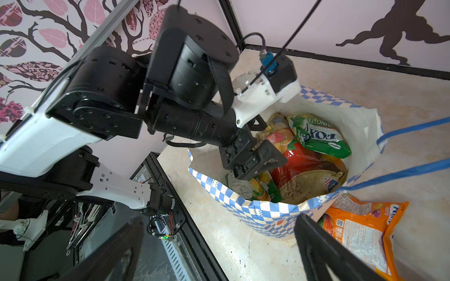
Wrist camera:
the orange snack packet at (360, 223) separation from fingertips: 35.3cm.
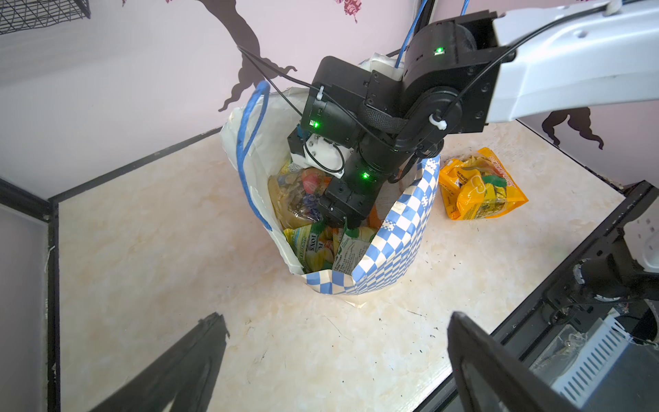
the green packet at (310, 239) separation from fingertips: 28.2cm.
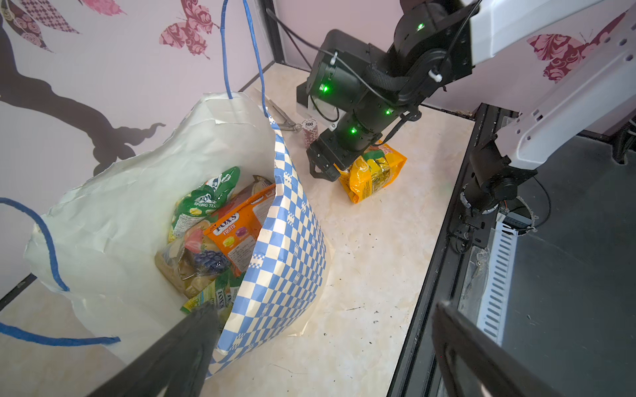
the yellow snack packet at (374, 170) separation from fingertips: 39.4cm.
